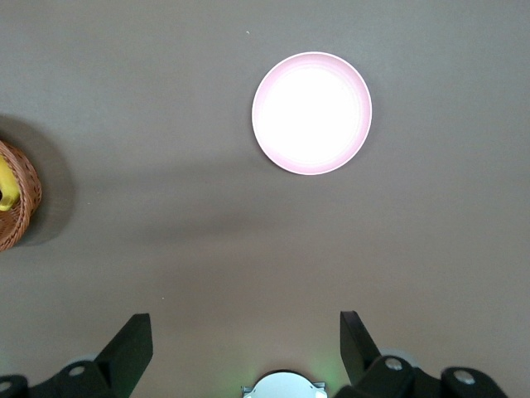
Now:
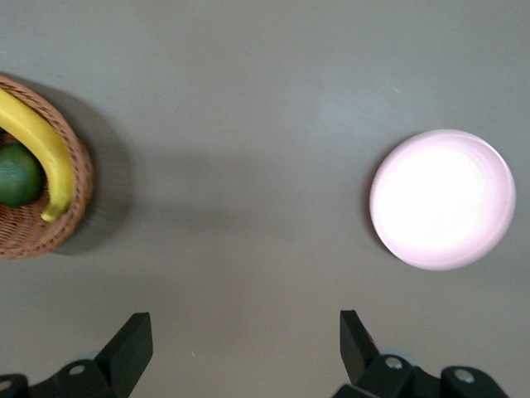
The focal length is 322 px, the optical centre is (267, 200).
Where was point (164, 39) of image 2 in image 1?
[52, 47]
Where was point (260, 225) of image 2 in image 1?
[178, 178]
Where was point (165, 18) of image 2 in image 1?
[47, 29]
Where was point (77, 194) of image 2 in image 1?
[21, 189]
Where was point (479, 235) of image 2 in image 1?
[356, 136]
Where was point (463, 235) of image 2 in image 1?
[344, 139]
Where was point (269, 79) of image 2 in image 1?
[145, 55]
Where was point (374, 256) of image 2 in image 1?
[278, 178]
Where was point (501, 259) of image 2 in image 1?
[385, 151]
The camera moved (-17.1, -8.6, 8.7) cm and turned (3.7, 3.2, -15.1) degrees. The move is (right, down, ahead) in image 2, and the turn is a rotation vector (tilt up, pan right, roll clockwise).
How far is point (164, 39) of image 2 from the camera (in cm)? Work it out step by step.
In image 1: (52, 47)
Lens distortion: small
Without the rotation = (52, 47) rotated by (-3.7, -3.2, 15.1) degrees = (79, 14)
Parallax in x = 79 − 164 = -85 px
Pixels from centre = 79 − 267 = -188 px
Depth = (focal length × move right − pixels from centre × move ahead) / parallax = (322 × (-17.1) − (-188) × 8.7) / (-85) = (-5506.2 − (-1635.6)) / (-85) = -3870.6 / (-85) = 45.5 cm
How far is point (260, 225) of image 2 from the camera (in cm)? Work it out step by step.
In image 1: (178, 178)
Lens distortion: small
Without the rotation = (178, 178) rotated by (-3.7, -3.2, 15.1) degrees = (165, 173)
Parallax in x = 165 − 260 = -95 px
Pixels from centre = 165 − 267 = -102 px
Depth = (focal length × move right − pixels from centre × move ahead) / parallax = (322 × (-17.1) − (-102) × 8.7) / (-95) = (-5506.2 − (-887.4)) / (-95) = -4618.8 / (-95) = 48.6 cm
